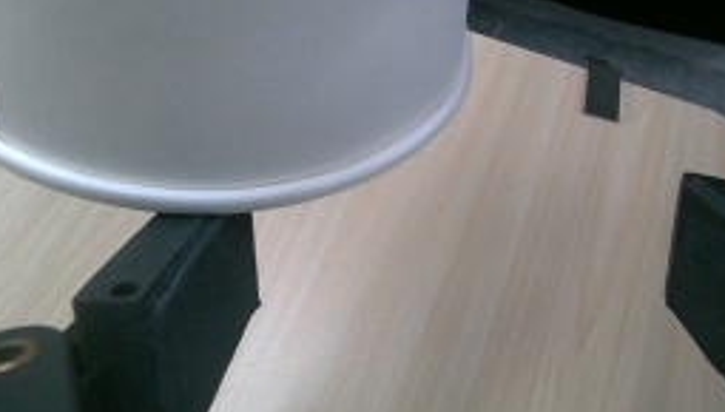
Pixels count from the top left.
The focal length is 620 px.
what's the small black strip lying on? It's on the light wood-grain surface, near its far edge.
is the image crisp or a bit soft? A bit soft and grainy
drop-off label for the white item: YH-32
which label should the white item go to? The white item should go to YH-32.
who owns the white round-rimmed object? Can't tell from the photo
Could you check which is nearer to the camera, the desk located at (484, 302) or the point located at (197, 15)? Answer in a sentence. Looking at the desk located at (484, 302) and the point located at (197, 15), what sits nearer the lens is the point located at (197, 15).
